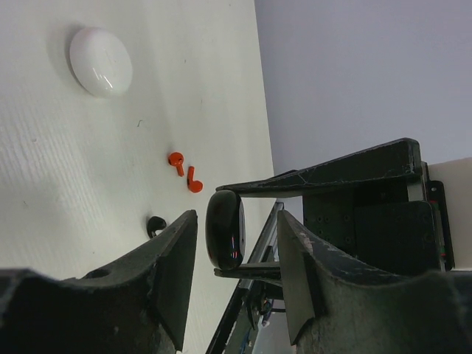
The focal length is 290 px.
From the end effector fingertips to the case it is 15 mm.
